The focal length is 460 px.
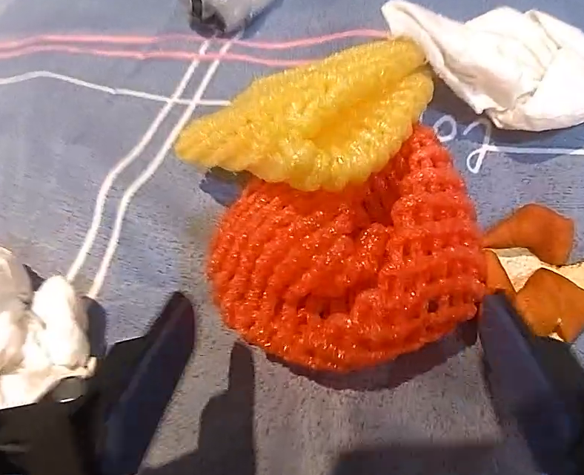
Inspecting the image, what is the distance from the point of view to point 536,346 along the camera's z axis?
3.30 inches

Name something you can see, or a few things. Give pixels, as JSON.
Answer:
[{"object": "orange foam net", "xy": [347, 266]}, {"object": "yellow foam net", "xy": [318, 116]}]

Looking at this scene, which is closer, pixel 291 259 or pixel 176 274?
pixel 291 259

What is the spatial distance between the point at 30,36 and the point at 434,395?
345mm

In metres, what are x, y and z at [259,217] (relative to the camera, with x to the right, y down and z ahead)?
(-0.010, -0.006, 0.132)

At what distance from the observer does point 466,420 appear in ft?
0.411

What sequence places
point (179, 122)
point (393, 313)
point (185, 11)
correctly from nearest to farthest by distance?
point (393, 313) → point (179, 122) → point (185, 11)

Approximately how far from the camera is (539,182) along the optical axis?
6.16 inches

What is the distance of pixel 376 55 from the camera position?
13.8 centimetres

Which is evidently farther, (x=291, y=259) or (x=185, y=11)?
(x=185, y=11)

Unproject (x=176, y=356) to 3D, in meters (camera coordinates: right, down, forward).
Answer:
(-0.028, 0.029, 0.105)

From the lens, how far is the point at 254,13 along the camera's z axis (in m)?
0.230

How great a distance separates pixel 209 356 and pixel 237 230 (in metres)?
0.046

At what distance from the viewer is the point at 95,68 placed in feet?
0.780

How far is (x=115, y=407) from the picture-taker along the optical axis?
7.8 cm

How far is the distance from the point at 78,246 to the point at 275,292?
10.2cm

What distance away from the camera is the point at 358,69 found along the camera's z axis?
13.0 centimetres

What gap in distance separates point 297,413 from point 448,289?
2.38 inches
